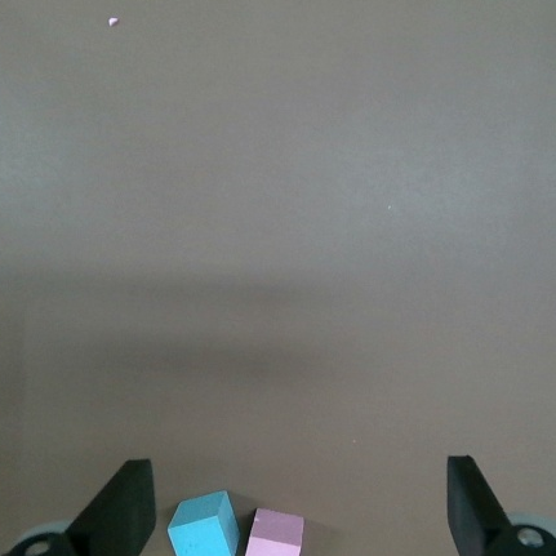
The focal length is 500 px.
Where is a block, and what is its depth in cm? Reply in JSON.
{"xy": [204, 532], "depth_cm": 55.3}
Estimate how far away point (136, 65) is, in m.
0.554
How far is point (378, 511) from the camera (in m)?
0.614
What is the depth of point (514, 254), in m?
0.579
